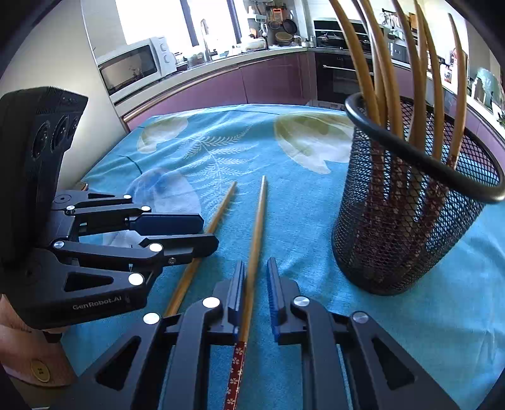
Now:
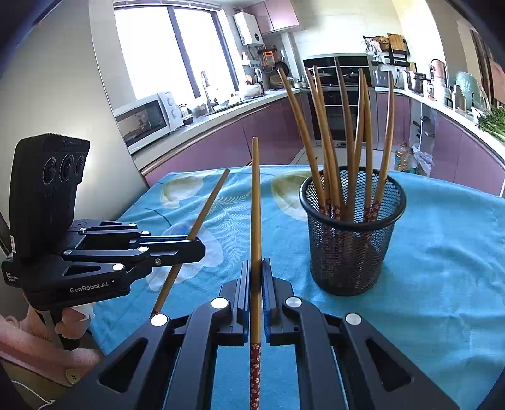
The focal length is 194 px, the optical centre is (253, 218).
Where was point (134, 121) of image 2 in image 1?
[121, 68]
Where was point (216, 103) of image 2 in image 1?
[215, 53]
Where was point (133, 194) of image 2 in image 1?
[109, 142]
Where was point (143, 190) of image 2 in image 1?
[121, 136]
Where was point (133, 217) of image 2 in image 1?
[104, 167]
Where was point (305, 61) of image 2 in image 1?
[315, 22]
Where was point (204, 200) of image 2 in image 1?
[186, 141]
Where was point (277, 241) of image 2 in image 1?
[282, 198]
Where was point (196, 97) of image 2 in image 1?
[193, 45]
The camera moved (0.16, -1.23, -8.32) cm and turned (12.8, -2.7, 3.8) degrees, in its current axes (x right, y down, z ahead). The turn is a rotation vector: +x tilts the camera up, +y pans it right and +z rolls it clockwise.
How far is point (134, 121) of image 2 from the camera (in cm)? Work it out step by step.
Same point in image 1: (121, 68)
Lens distortion: too large to triangulate
Depth ≈ 71.5 cm
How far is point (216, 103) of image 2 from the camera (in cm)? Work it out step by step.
Same point in image 1: (215, 53)
Lens distortion: too large to triangulate
Depth ≈ 149.4 cm
